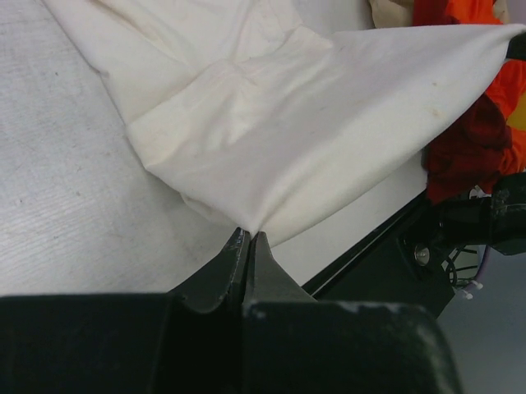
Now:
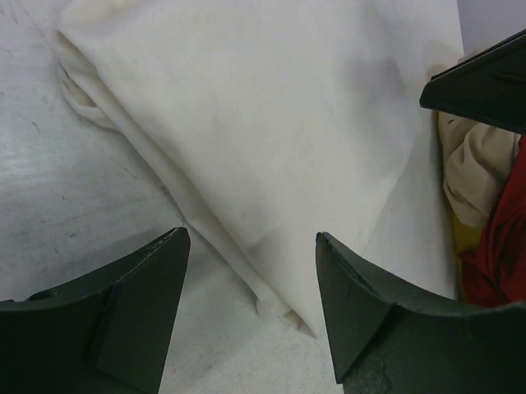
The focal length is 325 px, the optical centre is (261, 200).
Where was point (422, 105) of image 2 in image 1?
moved
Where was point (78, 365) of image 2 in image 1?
on the gripper
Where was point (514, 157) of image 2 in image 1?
out of view
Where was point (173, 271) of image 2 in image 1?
on the gripper
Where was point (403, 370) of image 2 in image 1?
on the gripper
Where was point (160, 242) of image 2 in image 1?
on the gripper
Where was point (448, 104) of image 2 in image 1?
moved
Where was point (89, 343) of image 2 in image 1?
on the gripper
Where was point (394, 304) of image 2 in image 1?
on the gripper
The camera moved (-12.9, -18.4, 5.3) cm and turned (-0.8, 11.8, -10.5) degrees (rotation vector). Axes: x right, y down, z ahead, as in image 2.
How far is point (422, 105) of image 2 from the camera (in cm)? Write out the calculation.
Same point in image 1: it moved, so can't triangulate
Estimated depth ≈ 18.8 cm
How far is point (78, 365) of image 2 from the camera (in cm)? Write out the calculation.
Same point in image 1: it moves with the camera, so can't triangulate
Estimated depth ≈ 6.5 cm
